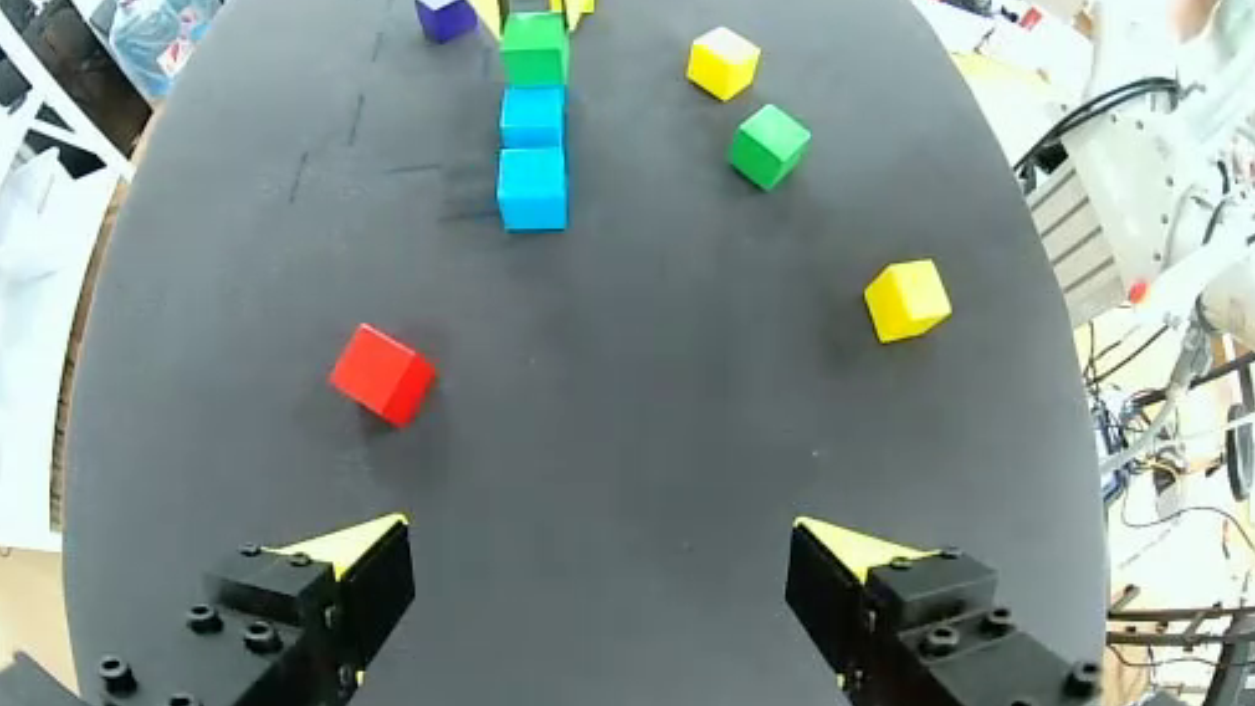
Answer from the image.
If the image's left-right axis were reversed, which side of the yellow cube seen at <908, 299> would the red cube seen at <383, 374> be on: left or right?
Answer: right
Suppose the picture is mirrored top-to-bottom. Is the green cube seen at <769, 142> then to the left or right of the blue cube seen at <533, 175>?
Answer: right
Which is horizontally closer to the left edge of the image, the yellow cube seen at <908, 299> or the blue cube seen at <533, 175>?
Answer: the blue cube
